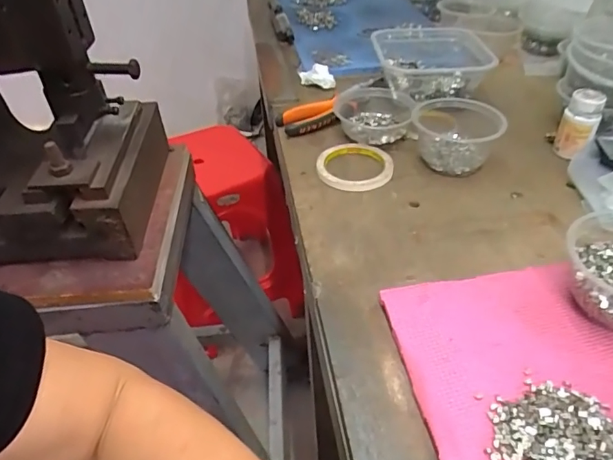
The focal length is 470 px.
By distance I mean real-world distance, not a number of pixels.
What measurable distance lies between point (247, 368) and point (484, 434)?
3.155ft

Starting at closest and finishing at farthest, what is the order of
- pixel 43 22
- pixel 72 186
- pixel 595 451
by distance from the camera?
1. pixel 595 451
2. pixel 43 22
3. pixel 72 186

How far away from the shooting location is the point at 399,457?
1.103 ft

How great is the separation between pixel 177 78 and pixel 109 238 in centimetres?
81.4

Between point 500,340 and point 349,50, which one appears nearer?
point 500,340

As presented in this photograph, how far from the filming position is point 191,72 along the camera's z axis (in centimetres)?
126.4

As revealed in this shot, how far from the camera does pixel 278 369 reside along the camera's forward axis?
998 mm

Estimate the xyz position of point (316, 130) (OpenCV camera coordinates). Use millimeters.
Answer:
(15, -141, 669)

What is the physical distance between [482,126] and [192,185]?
0.435 metres

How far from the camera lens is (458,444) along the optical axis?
327mm

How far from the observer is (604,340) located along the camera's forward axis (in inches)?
15.10

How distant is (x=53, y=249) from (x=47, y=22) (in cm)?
23.0

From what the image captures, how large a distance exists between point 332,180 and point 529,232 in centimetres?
23.7

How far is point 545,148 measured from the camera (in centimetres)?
63.7

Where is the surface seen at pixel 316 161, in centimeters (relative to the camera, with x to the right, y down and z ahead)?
(1.3, -8.7, 60.2)

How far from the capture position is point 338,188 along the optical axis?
57.9 centimetres

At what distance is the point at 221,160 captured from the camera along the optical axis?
3.669 ft

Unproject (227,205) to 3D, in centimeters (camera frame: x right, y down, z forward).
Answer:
(-17.0, -5.4, 104.7)

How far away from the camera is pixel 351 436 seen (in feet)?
1.154

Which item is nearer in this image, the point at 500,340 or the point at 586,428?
the point at 586,428

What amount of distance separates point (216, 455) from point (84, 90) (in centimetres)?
40.0

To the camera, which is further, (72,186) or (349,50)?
(349,50)

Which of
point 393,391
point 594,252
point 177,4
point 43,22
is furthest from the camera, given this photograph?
point 177,4
